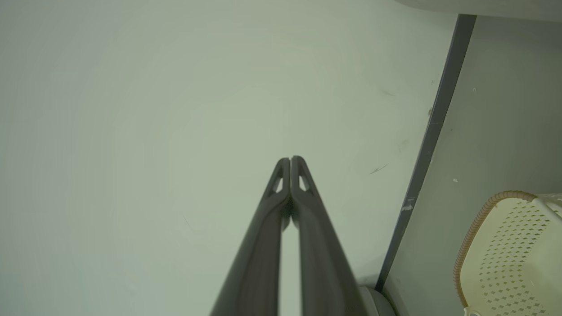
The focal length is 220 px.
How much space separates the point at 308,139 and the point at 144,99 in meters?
0.411

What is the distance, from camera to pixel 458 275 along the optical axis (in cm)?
42.2

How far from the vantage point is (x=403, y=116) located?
595 millimetres

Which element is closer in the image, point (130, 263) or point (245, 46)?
point (245, 46)

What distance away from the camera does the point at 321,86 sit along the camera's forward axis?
0.520 meters

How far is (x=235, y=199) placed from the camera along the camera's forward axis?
2.337ft

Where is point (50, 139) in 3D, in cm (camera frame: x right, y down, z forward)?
(-56.6, -4.5, 51.6)

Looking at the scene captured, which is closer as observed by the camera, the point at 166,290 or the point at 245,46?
the point at 245,46

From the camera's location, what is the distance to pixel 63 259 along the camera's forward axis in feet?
2.555

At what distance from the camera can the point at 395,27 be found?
1.511 feet

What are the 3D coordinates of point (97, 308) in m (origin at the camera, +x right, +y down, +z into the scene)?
(-0.860, 0.704, 0.988)

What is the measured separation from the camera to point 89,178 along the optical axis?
0.595 meters

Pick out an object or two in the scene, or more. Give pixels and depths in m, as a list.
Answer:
- basket (510, 247): 0.384 m

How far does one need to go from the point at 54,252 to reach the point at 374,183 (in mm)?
1150

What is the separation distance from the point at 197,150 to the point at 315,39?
396mm

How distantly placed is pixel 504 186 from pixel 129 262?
1.163 metres

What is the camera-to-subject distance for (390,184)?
0.746m

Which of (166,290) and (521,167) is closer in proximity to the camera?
(521,167)
